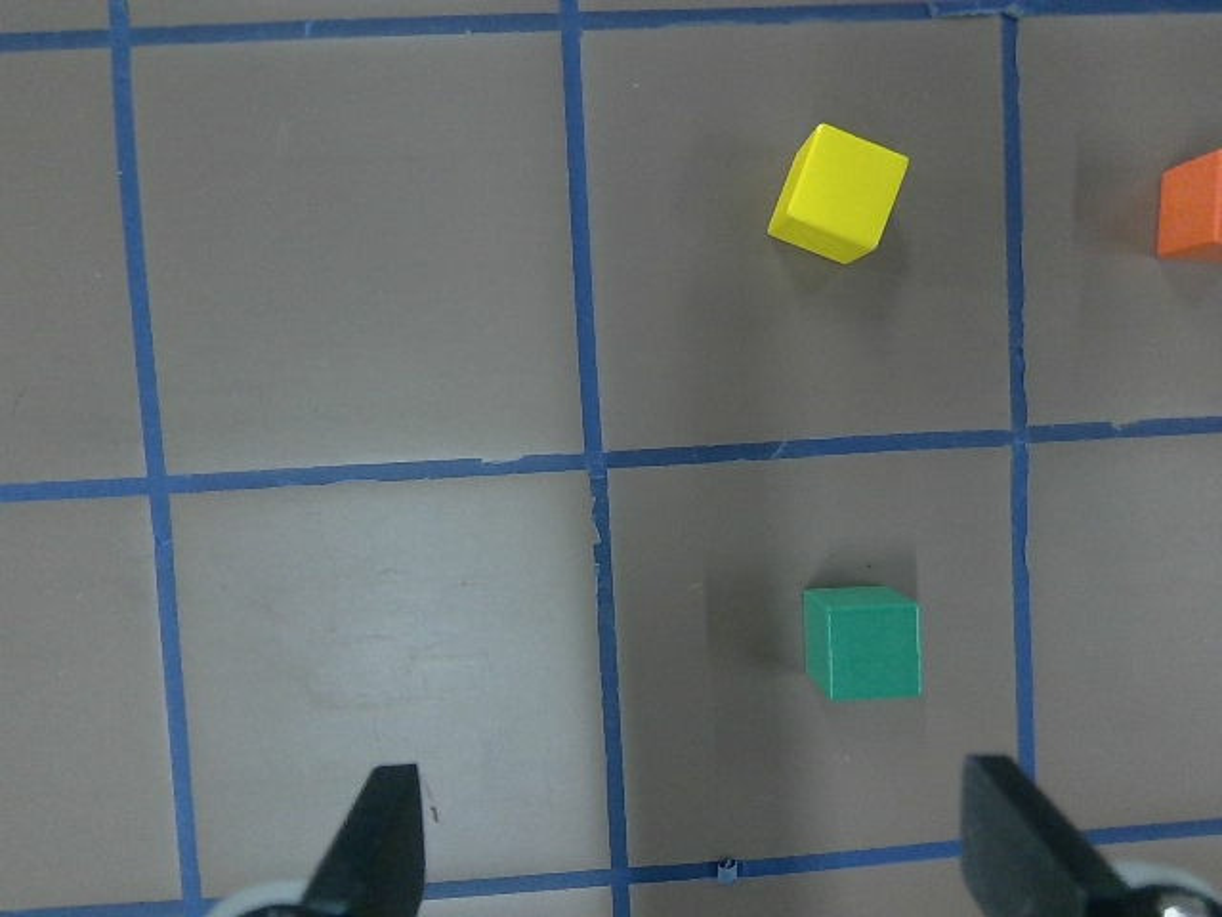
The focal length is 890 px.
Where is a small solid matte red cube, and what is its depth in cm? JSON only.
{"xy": [1190, 209], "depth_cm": 47.4}
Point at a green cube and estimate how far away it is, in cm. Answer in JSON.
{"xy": [863, 629], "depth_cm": 45.5}
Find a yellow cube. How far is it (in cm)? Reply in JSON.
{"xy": [842, 186], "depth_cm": 44.2}
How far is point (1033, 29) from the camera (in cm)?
49.1
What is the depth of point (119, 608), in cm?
48.5
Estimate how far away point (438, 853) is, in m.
0.502
